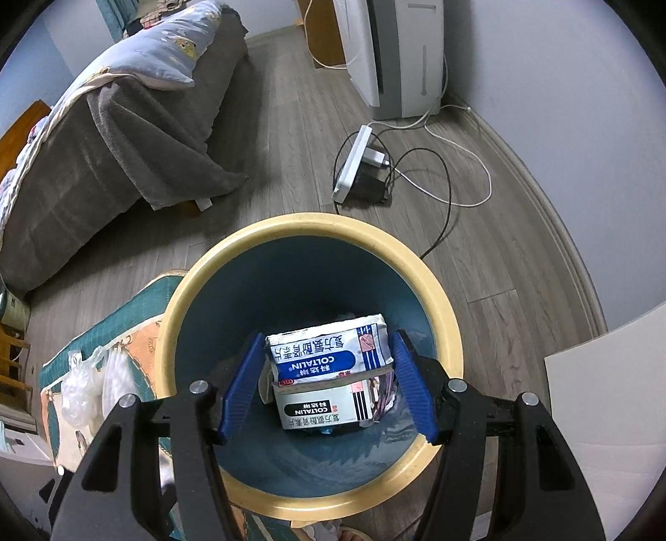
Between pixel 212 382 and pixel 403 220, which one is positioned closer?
pixel 212 382

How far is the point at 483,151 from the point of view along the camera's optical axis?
575 mm

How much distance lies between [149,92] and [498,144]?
850mm

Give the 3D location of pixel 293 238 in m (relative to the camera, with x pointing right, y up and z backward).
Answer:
(-0.036, 0.030, -0.237)

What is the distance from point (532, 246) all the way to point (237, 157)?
2.811 ft

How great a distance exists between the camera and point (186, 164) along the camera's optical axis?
1.644 feet

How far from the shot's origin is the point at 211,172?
1.881 ft

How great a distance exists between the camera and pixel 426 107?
2.173ft

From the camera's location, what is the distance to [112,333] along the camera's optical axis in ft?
0.775

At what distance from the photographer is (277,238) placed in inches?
9.33

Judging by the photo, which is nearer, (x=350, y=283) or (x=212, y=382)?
(x=212, y=382)

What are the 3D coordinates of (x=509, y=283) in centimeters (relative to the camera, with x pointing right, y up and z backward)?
(35.0, -2.5, -42.6)

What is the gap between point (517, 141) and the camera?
444 mm

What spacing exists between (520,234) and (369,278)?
0.450 metres

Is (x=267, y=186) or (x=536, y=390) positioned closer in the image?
(x=536, y=390)

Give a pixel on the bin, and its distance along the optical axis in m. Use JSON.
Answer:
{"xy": [436, 293], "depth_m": 0.178}

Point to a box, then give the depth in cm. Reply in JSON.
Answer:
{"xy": [327, 349], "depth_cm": 11.0}

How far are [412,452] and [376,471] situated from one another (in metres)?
0.042

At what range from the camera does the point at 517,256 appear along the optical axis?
0.446m
